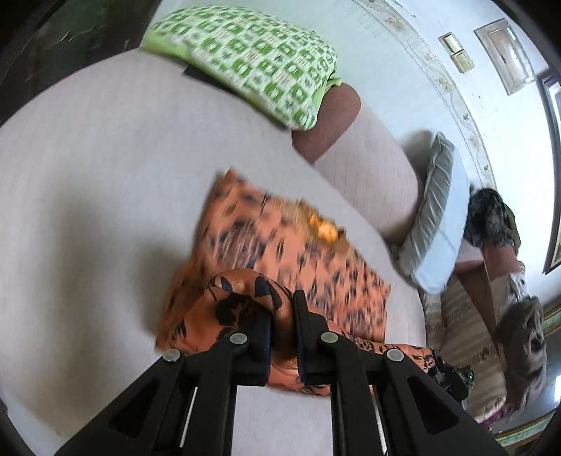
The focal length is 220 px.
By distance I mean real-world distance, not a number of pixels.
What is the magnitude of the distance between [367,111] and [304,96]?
28.4 centimetres

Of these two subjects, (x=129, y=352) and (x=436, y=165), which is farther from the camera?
(x=436, y=165)

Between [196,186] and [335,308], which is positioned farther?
[335,308]

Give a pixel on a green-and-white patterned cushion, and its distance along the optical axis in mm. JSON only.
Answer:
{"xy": [252, 56], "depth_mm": 353}

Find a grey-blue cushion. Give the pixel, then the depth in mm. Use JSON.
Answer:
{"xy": [435, 214], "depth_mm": 603}

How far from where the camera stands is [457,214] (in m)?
0.658

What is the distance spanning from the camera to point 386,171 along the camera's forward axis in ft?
1.968

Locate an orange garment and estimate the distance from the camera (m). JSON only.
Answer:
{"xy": [281, 260], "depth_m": 0.334}

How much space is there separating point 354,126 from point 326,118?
85 millimetres

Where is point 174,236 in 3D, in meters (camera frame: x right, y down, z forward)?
(-0.137, -0.007, 0.258)

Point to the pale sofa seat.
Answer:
(88, 175)

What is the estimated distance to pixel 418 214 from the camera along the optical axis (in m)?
0.658

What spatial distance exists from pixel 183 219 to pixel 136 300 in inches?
4.99

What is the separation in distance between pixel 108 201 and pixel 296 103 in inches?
17.07

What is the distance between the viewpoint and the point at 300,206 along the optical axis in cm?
42.7

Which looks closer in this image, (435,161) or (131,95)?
(131,95)

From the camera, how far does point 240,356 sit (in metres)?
0.072

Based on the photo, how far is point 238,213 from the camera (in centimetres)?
30.4

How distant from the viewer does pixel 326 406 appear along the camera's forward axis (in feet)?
0.980

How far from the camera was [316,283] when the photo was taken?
1.199 feet

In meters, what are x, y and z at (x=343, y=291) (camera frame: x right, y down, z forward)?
(0.125, 0.098, 0.403)
